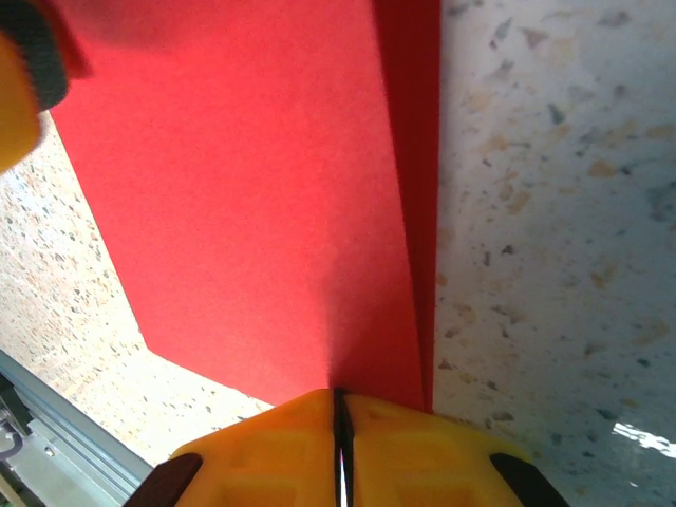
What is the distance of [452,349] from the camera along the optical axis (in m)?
0.07

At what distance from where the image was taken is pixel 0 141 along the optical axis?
50mm

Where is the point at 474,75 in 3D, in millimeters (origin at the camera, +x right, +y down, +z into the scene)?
(15, -21, 47)

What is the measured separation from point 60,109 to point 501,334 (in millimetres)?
104

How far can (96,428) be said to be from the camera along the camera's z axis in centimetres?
24.5

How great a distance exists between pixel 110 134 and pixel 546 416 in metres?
0.10

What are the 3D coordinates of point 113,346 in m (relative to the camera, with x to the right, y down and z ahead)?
(-0.086, 0.034, 0.157)

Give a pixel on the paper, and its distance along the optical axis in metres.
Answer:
[264, 211], 0.073 metres

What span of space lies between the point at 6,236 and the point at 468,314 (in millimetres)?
182

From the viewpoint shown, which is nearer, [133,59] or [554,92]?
[554,92]

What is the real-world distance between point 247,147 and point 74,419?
0.28 meters

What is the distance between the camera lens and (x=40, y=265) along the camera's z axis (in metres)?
0.16

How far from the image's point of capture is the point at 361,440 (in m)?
0.07

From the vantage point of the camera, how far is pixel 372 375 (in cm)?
7.9

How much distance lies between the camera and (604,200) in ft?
0.15

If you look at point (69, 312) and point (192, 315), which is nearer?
point (192, 315)

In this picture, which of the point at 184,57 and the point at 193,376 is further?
the point at 193,376

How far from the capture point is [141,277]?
0.11m
